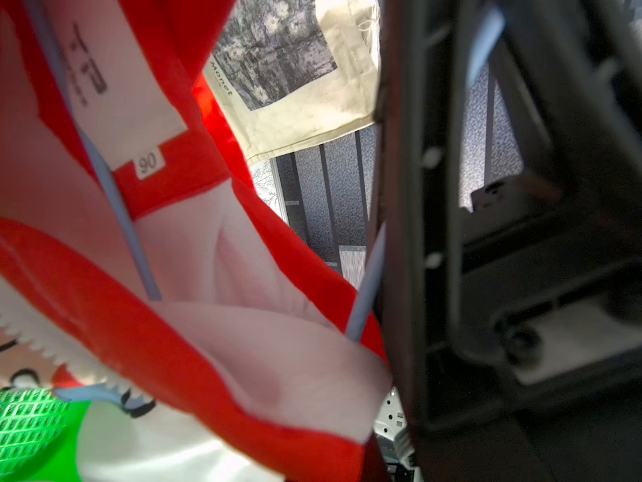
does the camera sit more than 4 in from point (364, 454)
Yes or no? No.
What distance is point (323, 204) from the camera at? 27.5 in.
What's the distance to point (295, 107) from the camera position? 16.9 in.
